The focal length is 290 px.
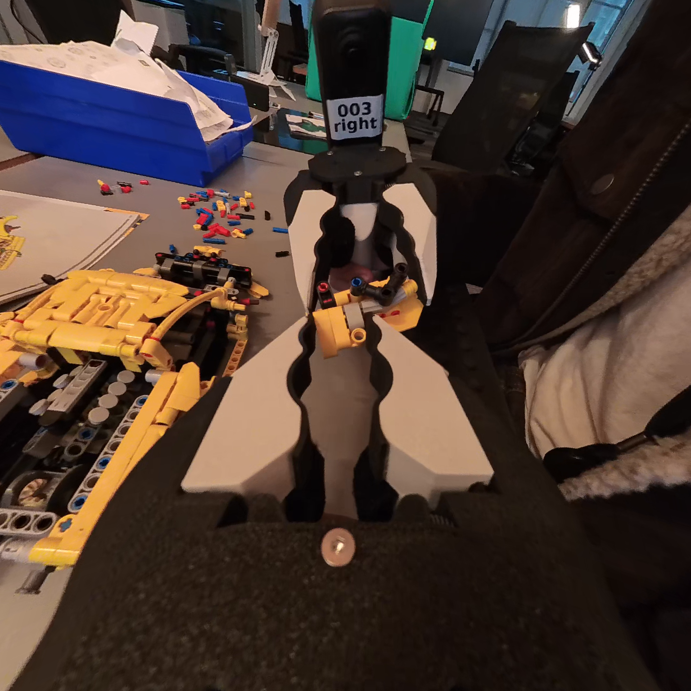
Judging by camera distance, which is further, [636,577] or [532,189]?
[532,189]

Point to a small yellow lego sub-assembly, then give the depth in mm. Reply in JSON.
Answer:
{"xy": [336, 329], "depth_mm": 145}

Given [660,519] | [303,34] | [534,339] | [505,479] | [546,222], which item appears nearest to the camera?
[505,479]

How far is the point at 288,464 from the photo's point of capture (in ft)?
0.23

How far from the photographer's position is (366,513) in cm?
17.3

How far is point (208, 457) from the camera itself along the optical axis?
0.07 meters

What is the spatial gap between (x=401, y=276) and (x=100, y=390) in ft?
0.57

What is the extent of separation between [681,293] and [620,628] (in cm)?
21.6

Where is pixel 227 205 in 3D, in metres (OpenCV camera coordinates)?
(-0.160, -0.190, 0.394)

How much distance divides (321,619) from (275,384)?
59mm

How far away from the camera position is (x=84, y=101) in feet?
1.18

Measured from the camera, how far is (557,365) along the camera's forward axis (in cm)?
26.3

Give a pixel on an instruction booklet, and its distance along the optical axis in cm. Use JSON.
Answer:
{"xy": [56, 235], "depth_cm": 29.7}

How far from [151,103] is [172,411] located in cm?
41.6

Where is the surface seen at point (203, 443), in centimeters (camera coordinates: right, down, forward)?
(-3.5, 2.4, 7.2)

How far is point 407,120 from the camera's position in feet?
14.46

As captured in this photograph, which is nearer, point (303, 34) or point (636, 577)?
point (636, 577)

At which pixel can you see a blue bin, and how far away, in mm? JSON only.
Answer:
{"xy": [112, 123], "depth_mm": 377}

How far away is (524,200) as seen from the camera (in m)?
0.29

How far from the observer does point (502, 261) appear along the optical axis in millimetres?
305
